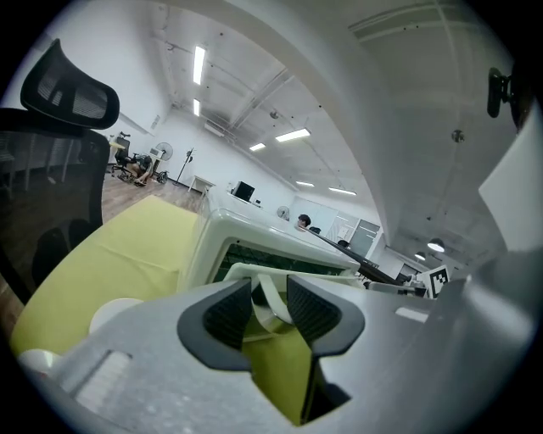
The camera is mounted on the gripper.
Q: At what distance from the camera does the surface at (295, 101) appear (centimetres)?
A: 253cm from the camera.
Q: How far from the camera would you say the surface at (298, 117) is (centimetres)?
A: 305cm or so.
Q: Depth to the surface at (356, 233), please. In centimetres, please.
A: Around 446cm.
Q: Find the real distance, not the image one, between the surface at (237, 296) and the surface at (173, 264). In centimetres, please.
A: 40cm
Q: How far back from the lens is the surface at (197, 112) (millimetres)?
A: Roughly 3370mm from the viewpoint.
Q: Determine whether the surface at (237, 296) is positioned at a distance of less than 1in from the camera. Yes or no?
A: no
